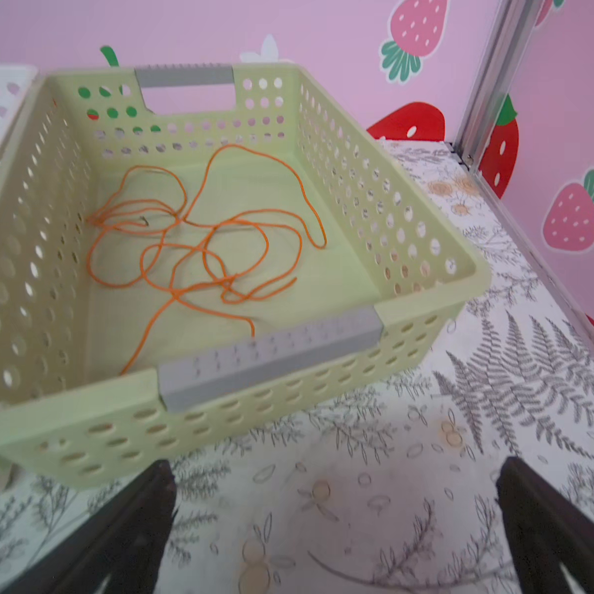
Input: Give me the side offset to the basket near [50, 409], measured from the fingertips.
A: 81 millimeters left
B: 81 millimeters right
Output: A: 81 millimeters left
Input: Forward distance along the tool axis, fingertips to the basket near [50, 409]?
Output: 10 millimeters.
